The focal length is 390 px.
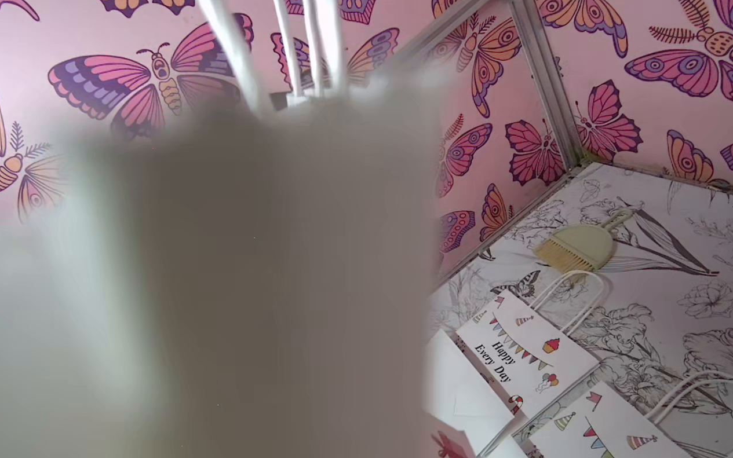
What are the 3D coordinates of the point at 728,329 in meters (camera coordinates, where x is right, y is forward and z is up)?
(0.434, 0.475, -0.115)

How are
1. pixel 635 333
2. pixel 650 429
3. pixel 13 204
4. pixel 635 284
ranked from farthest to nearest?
pixel 13 204 → pixel 635 284 → pixel 635 333 → pixel 650 429

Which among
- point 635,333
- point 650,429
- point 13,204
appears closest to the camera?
point 650,429

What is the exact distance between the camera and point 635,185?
725 mm

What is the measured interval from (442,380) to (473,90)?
1.726 ft

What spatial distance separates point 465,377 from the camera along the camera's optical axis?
60.3cm

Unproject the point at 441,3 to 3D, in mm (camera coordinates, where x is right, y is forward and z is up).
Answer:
(133, 741, 374)

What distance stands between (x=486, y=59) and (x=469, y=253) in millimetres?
381

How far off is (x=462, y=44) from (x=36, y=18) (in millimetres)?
692

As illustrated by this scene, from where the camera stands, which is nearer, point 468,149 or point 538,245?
point 538,245

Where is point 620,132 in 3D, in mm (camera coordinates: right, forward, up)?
(479, 772, 167)

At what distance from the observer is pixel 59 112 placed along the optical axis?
2.017 ft

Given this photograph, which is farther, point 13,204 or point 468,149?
point 468,149

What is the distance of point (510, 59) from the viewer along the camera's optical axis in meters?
0.812

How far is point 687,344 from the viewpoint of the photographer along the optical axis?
48.5 centimetres

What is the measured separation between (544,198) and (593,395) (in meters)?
0.458

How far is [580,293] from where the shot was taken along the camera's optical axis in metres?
0.623

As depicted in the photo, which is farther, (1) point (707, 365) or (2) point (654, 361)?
(2) point (654, 361)

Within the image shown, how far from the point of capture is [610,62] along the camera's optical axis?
70.0cm

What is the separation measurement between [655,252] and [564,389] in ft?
0.832

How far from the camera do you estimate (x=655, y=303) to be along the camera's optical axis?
0.548 meters

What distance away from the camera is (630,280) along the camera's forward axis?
1.943 ft

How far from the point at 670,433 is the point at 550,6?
0.659 meters
